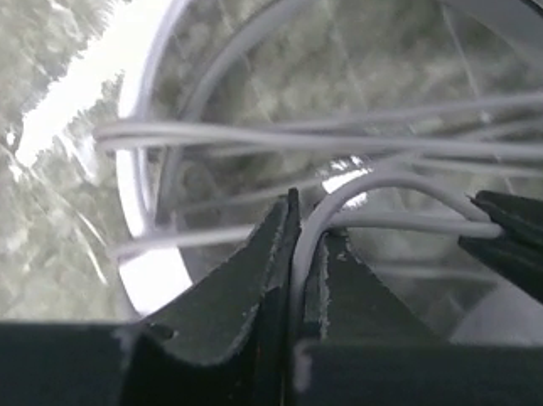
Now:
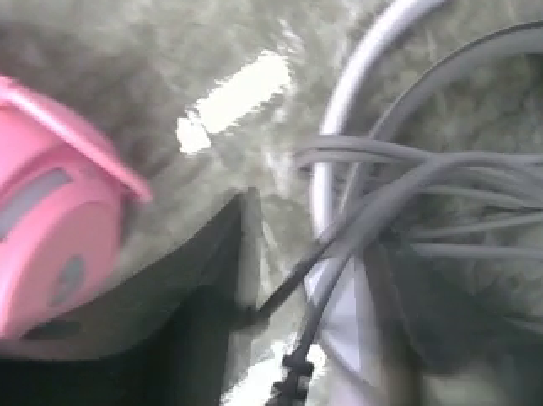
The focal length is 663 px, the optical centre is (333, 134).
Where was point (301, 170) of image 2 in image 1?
[107, 155]
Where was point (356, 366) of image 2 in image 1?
hidden
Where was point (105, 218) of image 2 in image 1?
out of view
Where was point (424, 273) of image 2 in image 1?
on the gripper
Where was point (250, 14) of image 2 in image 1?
out of view
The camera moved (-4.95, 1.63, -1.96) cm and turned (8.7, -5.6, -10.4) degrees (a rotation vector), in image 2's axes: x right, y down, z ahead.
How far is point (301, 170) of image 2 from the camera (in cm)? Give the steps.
Match in image 1: (107, 155)
Lens distortion: small
With the camera's turn undone = (107, 155) rotated by (-8.7, 5.6, 10.4) degrees = (166, 219)
Shift in x = 166 − 301 = -135 px
Pixels from centre = 166 − 333 = -167 px
Depth = (focal length × move right − pixels from centre × move ahead) / shift = (663 × (-4.95) − (-167) × (-1.96)) / (-135) = (-3281.85 − 327.32) / (-135) = -3609.17 / (-135) = 26.7 cm
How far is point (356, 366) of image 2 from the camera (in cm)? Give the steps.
Match in image 1: hidden, so can't triangulate
Depth by eye ≈ 19.3 cm
